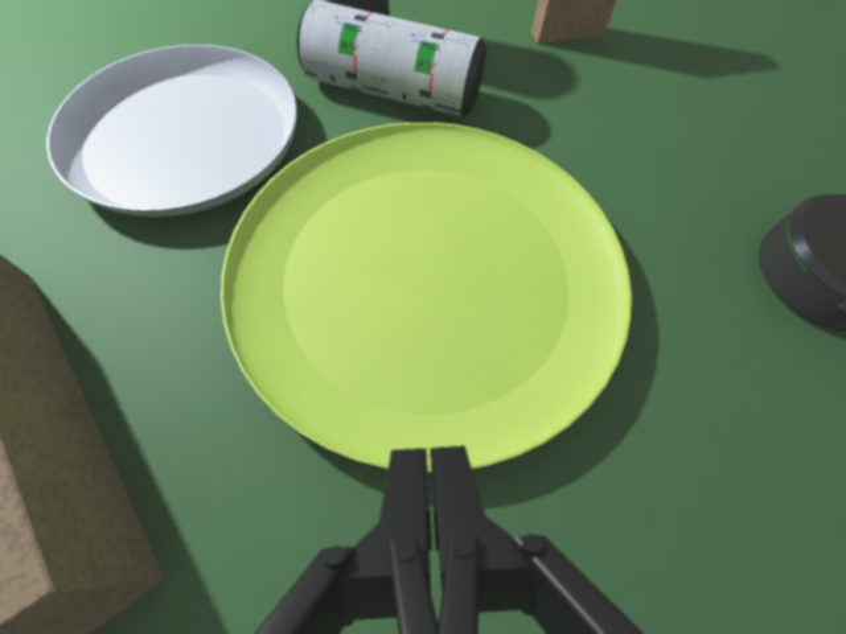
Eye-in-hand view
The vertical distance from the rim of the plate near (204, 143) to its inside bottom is 1.7cm.
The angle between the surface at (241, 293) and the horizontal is 26°.
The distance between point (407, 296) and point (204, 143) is 19.3cm.
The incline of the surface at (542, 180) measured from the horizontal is 24°.
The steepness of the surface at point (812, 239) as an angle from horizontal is 1°.
